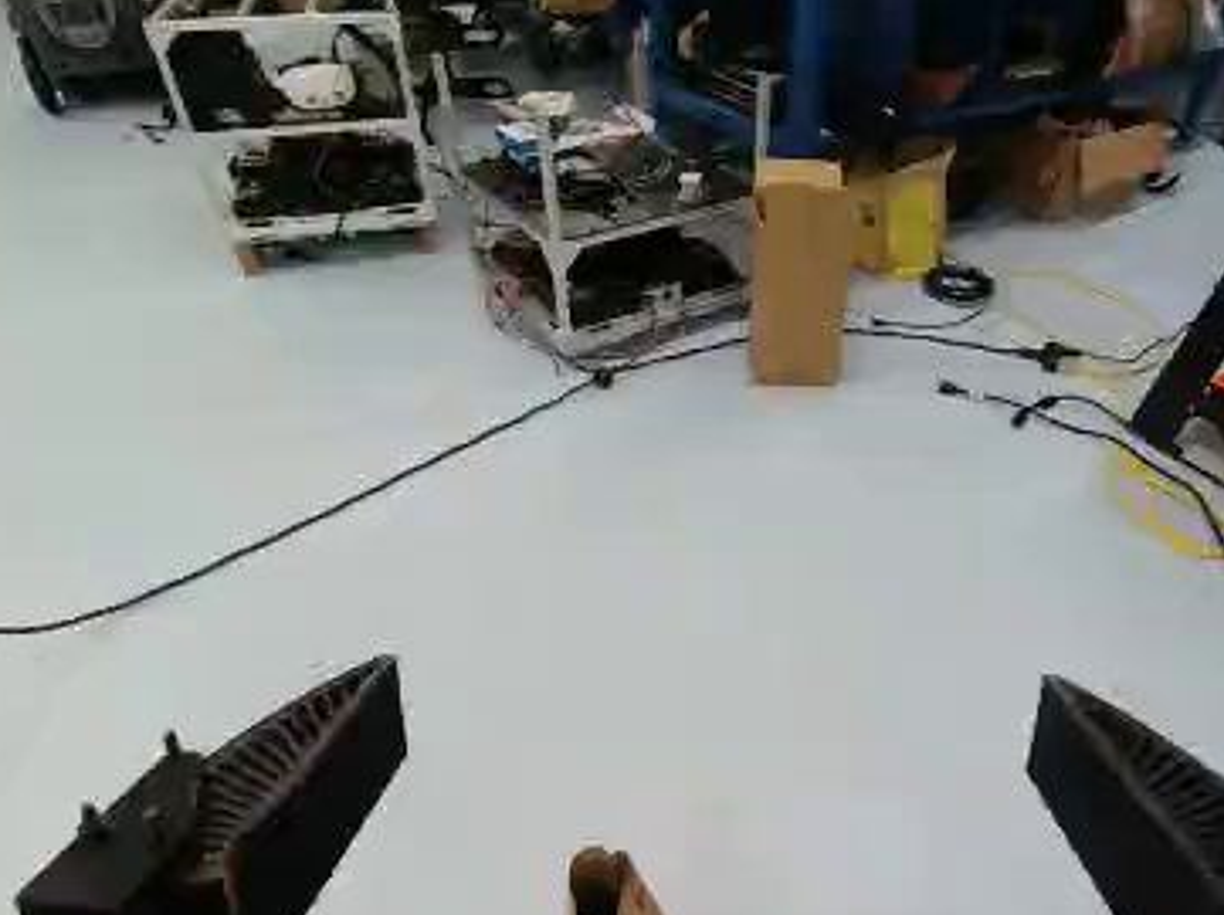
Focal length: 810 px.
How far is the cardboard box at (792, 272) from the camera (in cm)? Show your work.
Actual size: about 19.7 cm
Endpoints: (755, 271), (850, 274)
Apparent size = sqrt((850 - 755)^2 + (274 - 271)^2) = 95 px
Depth = focal length * actual size / apparent size = 810 * 19.7 / 95 = 168.0 cm
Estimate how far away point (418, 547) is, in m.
1.422
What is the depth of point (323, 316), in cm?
201.3
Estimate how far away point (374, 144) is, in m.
2.252
